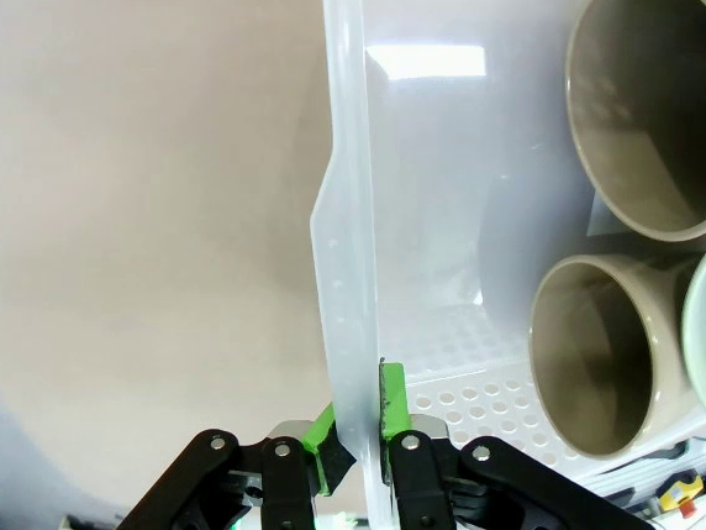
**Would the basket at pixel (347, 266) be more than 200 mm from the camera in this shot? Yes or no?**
no

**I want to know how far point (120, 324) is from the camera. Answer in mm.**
235 mm

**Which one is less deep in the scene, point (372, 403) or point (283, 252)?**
point (372, 403)

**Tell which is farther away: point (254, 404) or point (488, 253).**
point (254, 404)

